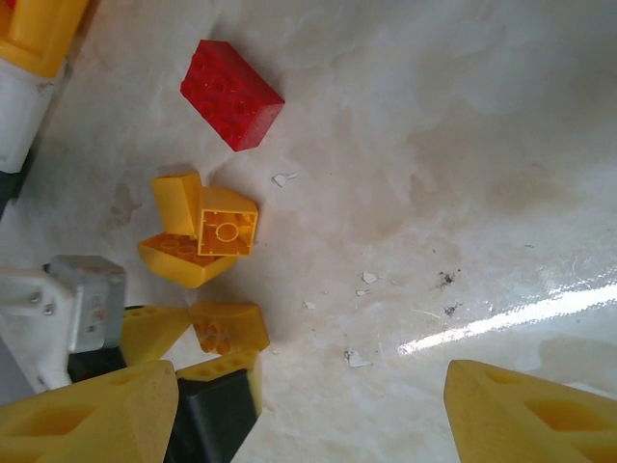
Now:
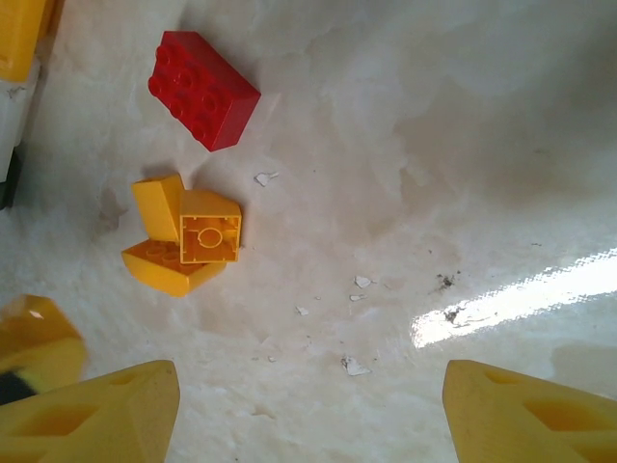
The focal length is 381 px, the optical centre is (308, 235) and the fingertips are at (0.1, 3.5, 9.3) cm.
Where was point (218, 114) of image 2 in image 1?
[246, 117]
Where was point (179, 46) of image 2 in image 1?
[214, 54]
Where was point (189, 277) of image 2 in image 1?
[205, 268]
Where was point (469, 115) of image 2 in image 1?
[476, 130]
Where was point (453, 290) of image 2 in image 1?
[453, 287]
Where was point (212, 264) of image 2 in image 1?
[226, 257]
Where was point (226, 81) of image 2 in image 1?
[254, 89]
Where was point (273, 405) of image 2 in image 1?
[273, 397]
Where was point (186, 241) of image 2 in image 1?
[205, 234]
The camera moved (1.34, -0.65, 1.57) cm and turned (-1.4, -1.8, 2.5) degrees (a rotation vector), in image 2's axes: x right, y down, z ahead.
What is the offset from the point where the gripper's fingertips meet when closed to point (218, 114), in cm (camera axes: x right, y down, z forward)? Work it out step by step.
In image 1: (246, 117)
Lens distortion: small
Corrected for the turn = (246, 117) rotated by (1.4, 1.8, -2.5) degrees = (252, 110)
Disparity in x = 252 - 218 = 34 px
Pixels from centre = 252 - 308 = -56 px
Depth = (focal length * move right - pixels from centre * move ahead) / disparity = (381 * 1.34 - (-56) * 1.57) / 34 = (510.54 - (-87.92)) / 34 = 598.46 / 34 = 17.6 cm
Right of the camera = (x - centre x) * depth / focal length = (218 - 308) * 17.6 / 381 = -4.2 cm
Down from the camera = (y - centre y) * depth / focal length = (114 - 235) * 17.6 / 381 = -5.6 cm
From the fingertips = (right, down, depth) - fingertips = (-4.2, -5.6, 17.6) - (0.1, 3.5, 9.3) = (-4.3, -9.1, 8.3) cm
Would the fingertips close on that exact spot? no
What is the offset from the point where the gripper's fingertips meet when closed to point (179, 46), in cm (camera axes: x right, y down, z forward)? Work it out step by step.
In image 1: (214, 54)
Lens distortion: small
Corrected for the turn = (214, 54) rotated by (1.4, 1.8, -2.5) degrees = (218, 48)
Disparity in x = 218 - 179 = 39 px
Pixels from centre = 218 - 308 = -90 px
Depth = (focal length * move right - pixels from centre * move ahead) / disparity = (381 * 1.34 - (-90) * 1.57) / 39 = (510.54 - (-141.3)) / 39 = 651.84 / 39 = 16.7 cm
Right of the camera = (x - centre x) * depth / focal length = (179 - 308) * 16.7 / 381 = -5.7 cm
Down from the camera = (y - centre y) * depth / focal length = (46 - 235) * 16.7 / 381 = -8.3 cm
From the fingertips = (right, down, depth) - fingertips = (-5.7, -8.3, 16.7) - (0.1, 3.5, 9.3) = (-5.8, -11.8, 7.4) cm
Would the fingertips close on that exact spot? no
